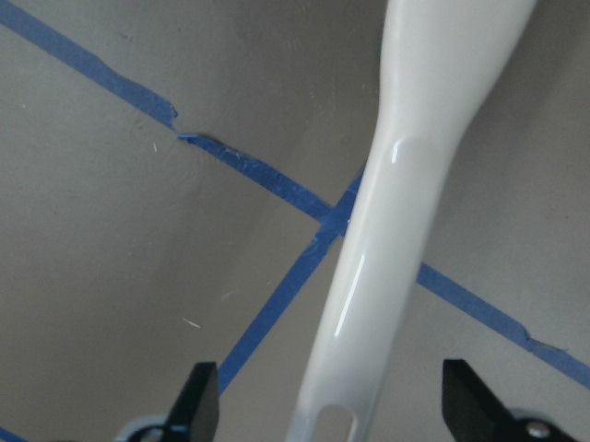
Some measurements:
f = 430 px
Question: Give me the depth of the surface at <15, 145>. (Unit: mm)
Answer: The depth is 196 mm.

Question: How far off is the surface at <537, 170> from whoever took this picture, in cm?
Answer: It's about 17.4 cm away.

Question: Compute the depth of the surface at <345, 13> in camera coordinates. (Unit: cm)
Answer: It's 16.1 cm away.

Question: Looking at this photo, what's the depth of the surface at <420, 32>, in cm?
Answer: Depth: 11.5 cm.

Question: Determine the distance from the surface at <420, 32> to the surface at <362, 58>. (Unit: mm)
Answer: About 53 mm apart.

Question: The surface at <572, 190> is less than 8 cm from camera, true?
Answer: no

